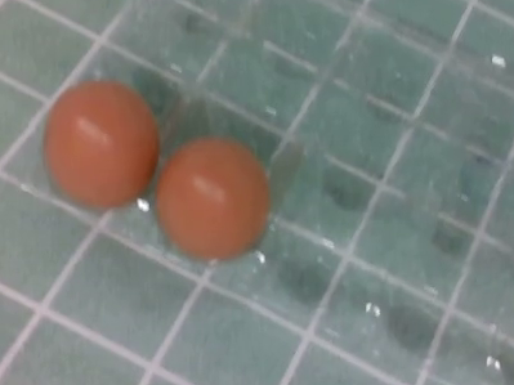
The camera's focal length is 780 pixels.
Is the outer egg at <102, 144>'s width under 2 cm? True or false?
False.
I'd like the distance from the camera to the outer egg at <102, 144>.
281 mm.
